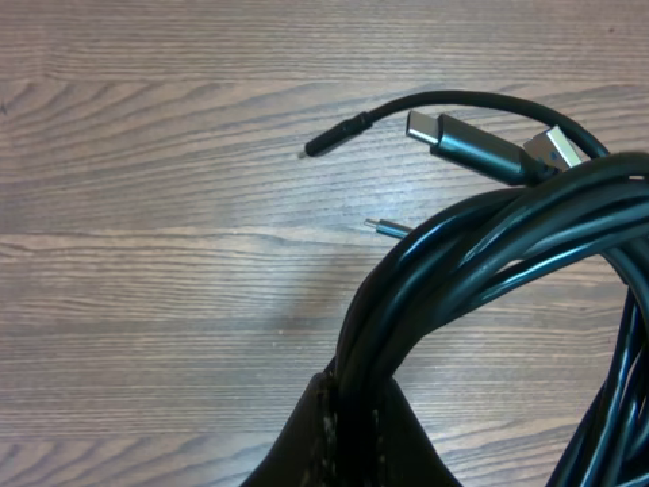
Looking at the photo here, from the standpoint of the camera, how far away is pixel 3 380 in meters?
0.360

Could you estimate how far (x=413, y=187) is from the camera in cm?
36.1

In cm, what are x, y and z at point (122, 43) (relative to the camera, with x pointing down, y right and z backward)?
(-16.3, -16.4, -37.1)

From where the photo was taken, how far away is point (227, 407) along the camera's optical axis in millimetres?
356

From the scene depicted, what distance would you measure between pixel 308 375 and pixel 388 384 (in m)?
0.281

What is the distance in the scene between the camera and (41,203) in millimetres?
366

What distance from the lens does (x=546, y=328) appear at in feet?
1.159

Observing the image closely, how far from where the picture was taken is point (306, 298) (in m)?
0.358

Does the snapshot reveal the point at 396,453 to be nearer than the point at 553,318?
Yes

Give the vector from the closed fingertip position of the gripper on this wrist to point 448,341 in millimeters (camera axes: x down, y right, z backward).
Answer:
(47, 95, -259)

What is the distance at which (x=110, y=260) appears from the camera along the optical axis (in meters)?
0.363

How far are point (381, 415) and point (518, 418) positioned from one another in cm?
33.5

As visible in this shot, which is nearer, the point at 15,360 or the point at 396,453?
the point at 396,453

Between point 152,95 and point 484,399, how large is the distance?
14.54 inches

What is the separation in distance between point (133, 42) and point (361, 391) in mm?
379

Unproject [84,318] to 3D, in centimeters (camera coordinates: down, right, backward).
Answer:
(5.9, -18.8, -36.1)

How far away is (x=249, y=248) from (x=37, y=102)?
207mm

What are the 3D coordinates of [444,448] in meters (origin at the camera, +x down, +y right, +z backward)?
(0.168, 0.098, -0.351)

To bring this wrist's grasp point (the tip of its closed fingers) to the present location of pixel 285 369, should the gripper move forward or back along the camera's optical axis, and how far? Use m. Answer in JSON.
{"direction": "forward", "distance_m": 0.261}

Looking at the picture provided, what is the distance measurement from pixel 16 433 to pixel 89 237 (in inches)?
6.33

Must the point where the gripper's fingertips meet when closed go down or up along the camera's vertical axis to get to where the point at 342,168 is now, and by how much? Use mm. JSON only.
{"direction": "up", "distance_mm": 96}

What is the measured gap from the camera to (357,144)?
0.363 m

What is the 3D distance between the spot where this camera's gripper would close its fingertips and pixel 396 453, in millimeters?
34

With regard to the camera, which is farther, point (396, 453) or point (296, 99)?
point (296, 99)

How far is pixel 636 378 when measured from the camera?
0.112 meters
